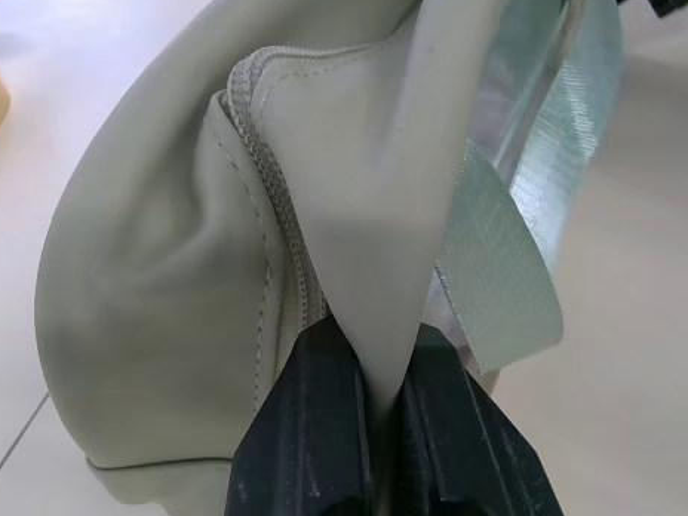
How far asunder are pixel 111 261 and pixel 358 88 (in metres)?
0.051

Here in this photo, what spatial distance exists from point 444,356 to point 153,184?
2.36 inches

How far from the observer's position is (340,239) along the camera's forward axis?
7.7 cm

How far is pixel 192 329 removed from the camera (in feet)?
0.345

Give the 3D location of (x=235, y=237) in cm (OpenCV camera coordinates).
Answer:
(-1.9, -0.3, 10.2)

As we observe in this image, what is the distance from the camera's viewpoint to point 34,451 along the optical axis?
0.229 metres

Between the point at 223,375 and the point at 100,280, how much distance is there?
0.029 metres

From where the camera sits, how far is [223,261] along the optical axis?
0.335ft

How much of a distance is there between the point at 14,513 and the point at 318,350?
20.8 centimetres

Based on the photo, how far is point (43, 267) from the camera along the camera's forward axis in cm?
10.4

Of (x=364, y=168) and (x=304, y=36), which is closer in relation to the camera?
(x=364, y=168)

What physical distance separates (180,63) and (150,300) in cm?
4.2

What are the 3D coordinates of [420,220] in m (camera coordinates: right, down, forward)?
(0.009, -0.005, 0.074)

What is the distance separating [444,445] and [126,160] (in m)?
0.072

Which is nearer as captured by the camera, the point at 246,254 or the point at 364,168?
the point at 364,168

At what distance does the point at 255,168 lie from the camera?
99 millimetres

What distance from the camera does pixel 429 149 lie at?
0.255 feet

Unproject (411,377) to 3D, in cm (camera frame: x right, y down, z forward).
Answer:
(0.8, 1.4, 7.0)

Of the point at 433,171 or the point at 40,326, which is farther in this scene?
the point at 40,326

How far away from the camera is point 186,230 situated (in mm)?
103

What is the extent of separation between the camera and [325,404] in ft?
0.216
